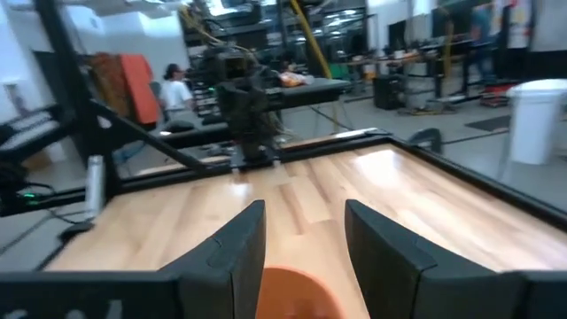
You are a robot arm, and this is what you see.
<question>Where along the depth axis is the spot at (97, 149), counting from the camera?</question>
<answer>68.2 centimeters</answer>
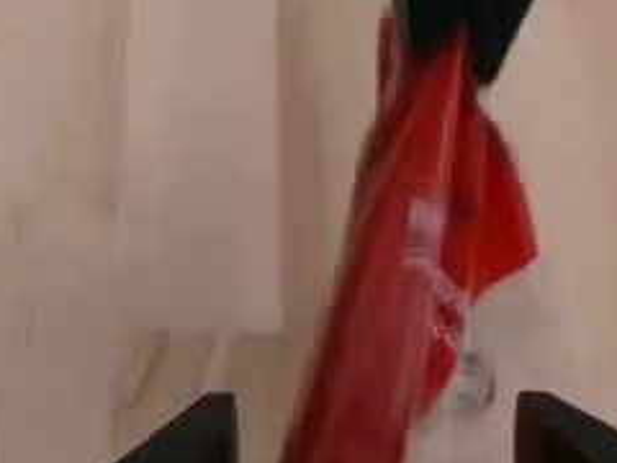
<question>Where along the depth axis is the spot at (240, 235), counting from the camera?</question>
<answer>24.2 centimeters</answer>
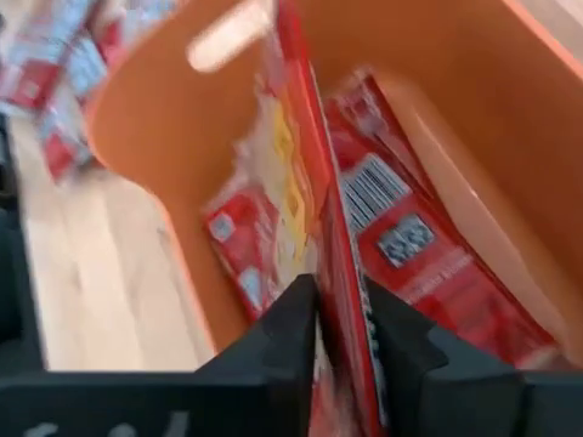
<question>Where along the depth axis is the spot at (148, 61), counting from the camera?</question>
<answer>21.2 centimeters</answer>
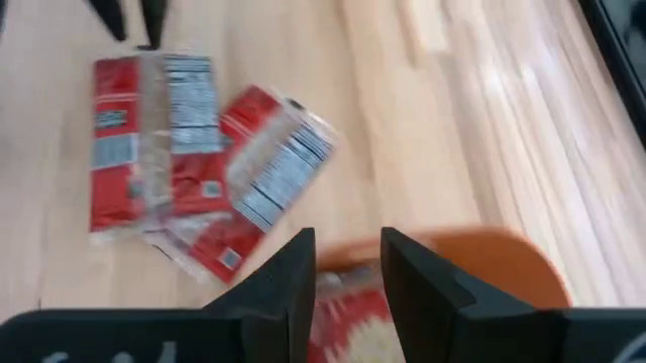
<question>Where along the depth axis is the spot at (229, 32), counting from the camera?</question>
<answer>35.1 centimeters</answer>
